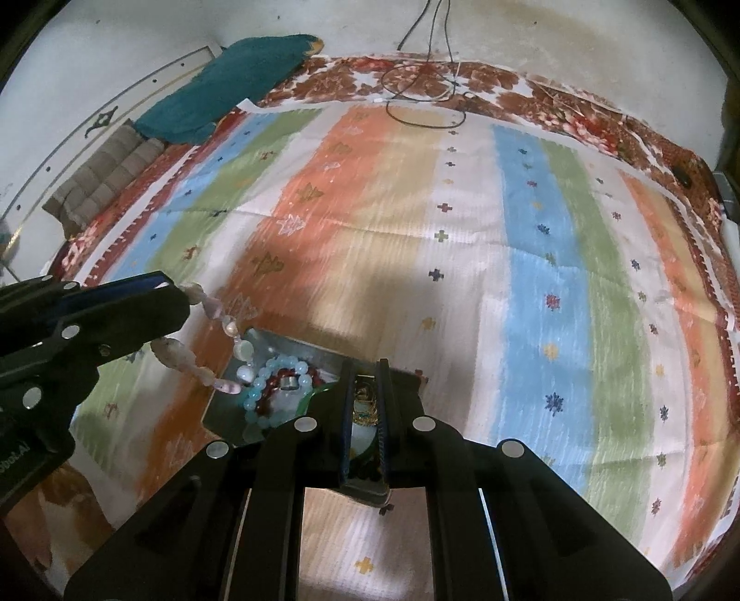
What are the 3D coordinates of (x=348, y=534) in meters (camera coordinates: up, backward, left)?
(-0.183, -0.170, 0.016)

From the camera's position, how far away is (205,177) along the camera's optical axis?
448 mm

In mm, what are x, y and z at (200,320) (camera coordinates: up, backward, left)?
(-19, -274, 185)

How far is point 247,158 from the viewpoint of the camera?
46.0 centimetres

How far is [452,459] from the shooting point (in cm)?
6.3

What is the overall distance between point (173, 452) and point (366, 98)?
0.765 metres

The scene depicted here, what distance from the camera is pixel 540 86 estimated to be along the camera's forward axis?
538 millimetres

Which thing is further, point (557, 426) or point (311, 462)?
point (557, 426)

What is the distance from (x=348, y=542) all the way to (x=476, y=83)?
951 millimetres

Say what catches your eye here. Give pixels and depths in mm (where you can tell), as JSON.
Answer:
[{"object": "pale bead bracelet", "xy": [217, 345]}, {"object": "striped bedspread", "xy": [531, 287], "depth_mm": 278}, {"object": "metal tray", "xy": [273, 345], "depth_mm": 225}]

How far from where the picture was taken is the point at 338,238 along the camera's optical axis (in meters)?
0.334

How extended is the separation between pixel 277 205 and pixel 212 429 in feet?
0.999

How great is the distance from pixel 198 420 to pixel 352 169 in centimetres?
39.4

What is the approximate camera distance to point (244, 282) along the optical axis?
0.301 metres

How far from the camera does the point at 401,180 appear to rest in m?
0.386

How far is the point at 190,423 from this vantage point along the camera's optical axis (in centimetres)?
21.7

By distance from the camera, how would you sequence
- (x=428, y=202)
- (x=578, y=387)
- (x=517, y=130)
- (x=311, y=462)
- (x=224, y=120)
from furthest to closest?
(x=224, y=120) → (x=517, y=130) → (x=428, y=202) → (x=578, y=387) → (x=311, y=462)

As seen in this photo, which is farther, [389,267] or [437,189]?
[437,189]
